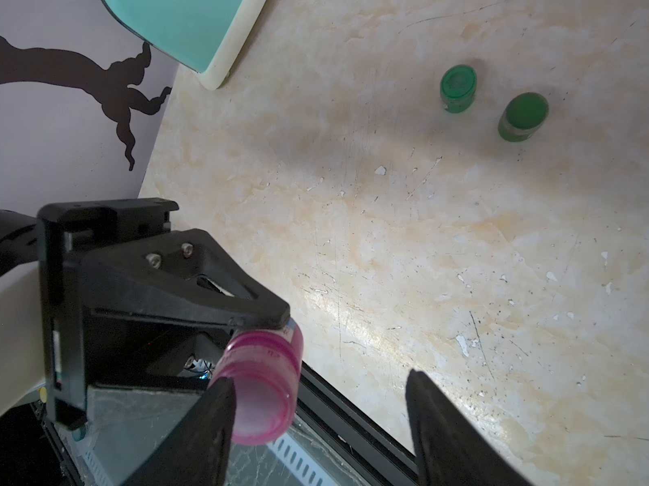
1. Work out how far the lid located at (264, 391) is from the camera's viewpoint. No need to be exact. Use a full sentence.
The lid located at (264, 391) sits 100 mm from the camera.
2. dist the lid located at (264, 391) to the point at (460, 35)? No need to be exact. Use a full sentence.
Going straight from the lid located at (264, 391) to the point at (460, 35) covers 378 mm.
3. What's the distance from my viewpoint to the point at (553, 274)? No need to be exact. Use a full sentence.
The depth of the point at (553, 274) is 269 mm.
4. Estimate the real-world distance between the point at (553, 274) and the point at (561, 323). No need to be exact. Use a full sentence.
The segment joining the point at (553, 274) and the point at (561, 323) has a length of 43 mm.
